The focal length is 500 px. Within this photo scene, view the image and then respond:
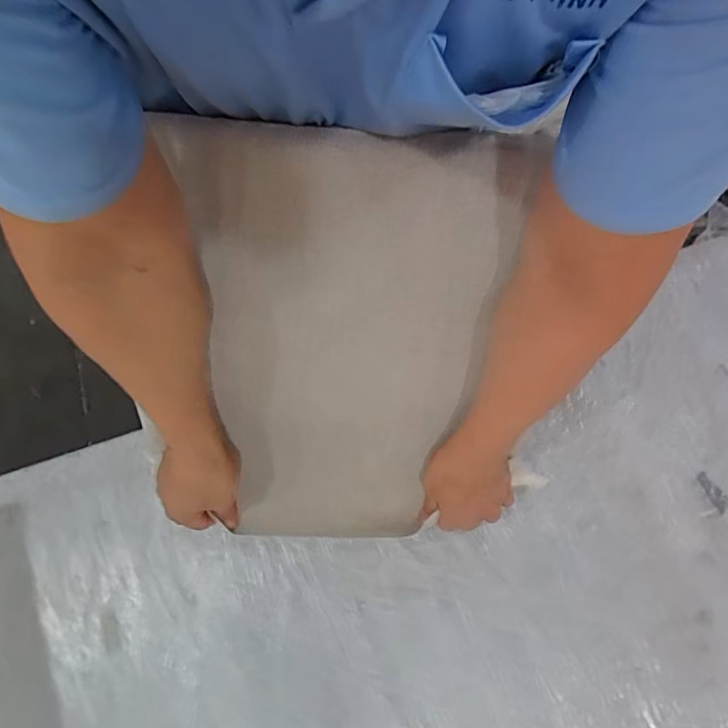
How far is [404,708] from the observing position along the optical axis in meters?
0.555

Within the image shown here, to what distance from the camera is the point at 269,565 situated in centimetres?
59.3

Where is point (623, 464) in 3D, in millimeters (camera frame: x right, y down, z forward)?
(337, 131, 649)

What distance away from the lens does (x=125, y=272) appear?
0.316 m

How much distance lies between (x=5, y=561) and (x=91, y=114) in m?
0.587

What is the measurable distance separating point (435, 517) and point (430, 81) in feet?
1.486

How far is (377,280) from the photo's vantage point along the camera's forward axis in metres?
0.432

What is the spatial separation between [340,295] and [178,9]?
24.9cm

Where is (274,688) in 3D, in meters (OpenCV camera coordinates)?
(-0.098, 0.356, 0.549)

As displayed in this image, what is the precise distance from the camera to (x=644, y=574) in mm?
606

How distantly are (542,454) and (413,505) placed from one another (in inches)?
7.82

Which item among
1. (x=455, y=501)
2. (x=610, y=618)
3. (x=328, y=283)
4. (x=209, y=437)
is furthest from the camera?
(x=610, y=618)

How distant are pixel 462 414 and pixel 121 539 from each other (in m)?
0.431

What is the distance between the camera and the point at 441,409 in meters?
0.525

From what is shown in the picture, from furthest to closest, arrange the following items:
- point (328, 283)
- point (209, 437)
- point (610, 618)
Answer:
point (610, 618), point (209, 437), point (328, 283)

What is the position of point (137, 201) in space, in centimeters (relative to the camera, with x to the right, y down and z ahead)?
(-13.3, -9.5, 29.4)

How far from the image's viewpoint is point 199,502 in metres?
0.512

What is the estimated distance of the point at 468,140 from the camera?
37.3 cm

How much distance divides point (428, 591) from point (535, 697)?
159 millimetres

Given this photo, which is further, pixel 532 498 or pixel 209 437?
pixel 532 498

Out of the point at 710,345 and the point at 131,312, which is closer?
the point at 131,312

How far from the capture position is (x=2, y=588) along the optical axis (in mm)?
582

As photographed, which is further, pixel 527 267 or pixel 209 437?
pixel 209 437
